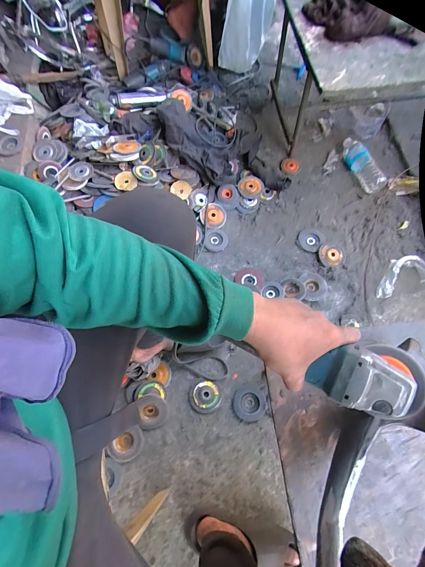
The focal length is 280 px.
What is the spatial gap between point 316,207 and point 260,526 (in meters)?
0.992

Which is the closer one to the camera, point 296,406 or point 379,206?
point 296,406

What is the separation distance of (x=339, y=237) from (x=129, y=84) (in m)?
1.193

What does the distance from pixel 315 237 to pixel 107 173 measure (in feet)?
2.542

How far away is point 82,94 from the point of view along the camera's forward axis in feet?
3.845

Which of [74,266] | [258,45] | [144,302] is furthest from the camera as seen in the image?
[258,45]

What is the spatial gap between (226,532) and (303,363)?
57.9 centimetres

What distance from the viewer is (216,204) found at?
3.389 feet

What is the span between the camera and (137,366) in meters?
0.784

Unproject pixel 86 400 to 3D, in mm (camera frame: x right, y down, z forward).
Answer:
(-146, 135, 319)

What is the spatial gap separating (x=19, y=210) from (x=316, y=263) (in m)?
0.900

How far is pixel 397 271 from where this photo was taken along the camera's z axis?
0.915 metres

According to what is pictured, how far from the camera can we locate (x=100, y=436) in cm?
32.3

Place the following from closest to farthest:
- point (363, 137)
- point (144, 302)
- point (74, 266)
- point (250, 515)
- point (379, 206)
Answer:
point (74, 266) → point (144, 302) → point (250, 515) → point (379, 206) → point (363, 137)

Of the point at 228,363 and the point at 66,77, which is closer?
the point at 228,363

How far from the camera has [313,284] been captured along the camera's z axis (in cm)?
93.3

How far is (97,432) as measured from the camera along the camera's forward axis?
32.2 centimetres

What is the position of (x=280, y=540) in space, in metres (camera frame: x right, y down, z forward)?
(0.159, 0.599, 0.642)

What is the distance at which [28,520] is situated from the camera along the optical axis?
222 mm

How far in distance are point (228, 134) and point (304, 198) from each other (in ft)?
1.459

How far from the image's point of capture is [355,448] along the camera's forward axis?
33.3 cm

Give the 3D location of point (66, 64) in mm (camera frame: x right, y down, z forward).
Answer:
(-681, -1023, 1285)
